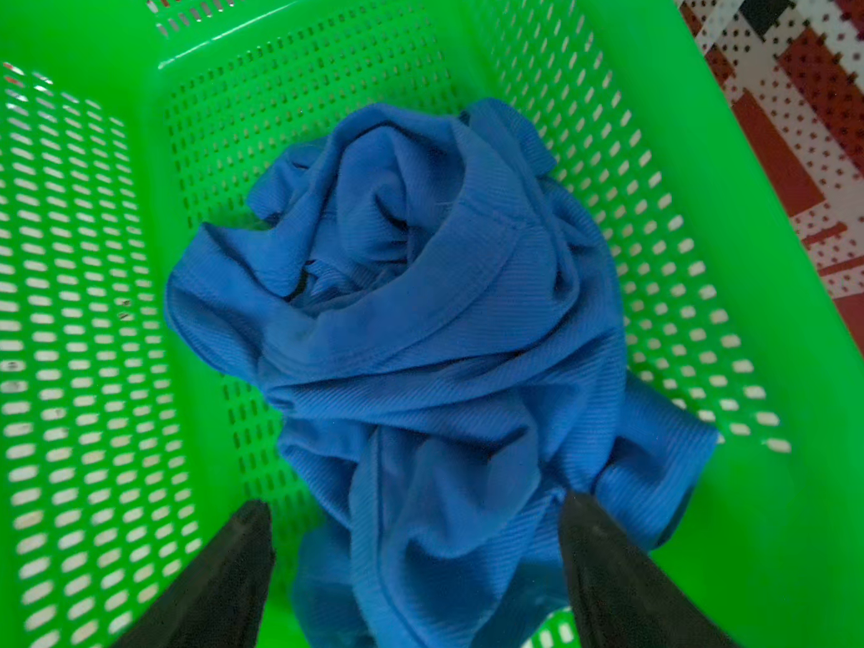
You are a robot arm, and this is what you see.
Is the green basket seen at (118,65) to your left, gripper-wise? Answer yes or no.
yes
Estimate the left/right move needed to align the gripper with the blue cloth seen at (417,315).
The sideways correction needed to align the end effector with the blue cloth seen at (417,315) is 0.003 meters right.
How much does the wrist need to advance for the fingertips to be even with the blue cloth seen at (417,315)?
Along the gripper's pointing direction, the blue cloth seen at (417,315) lies ahead of the fingertips by 0.075 meters.
The green basket seen at (118,65): how far in front of the fingers, along the direction the hand points?
In the pointing direction, the distance still to close between the jaws and the green basket seen at (118,65) is 0.206 meters.
